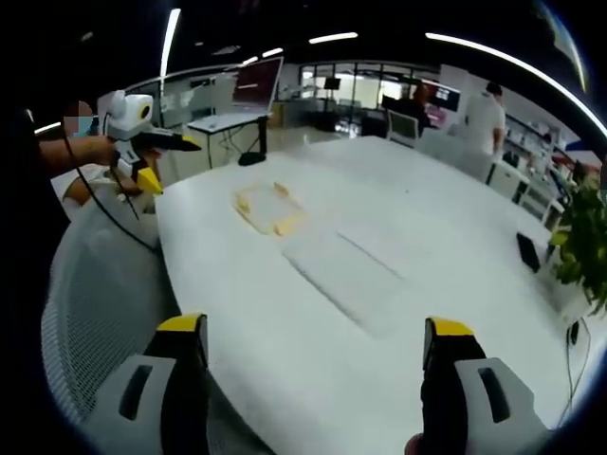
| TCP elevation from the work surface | 11.1 centimeters |
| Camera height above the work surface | 23.4 centimeters |
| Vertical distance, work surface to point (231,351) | 0.0 centimeters |
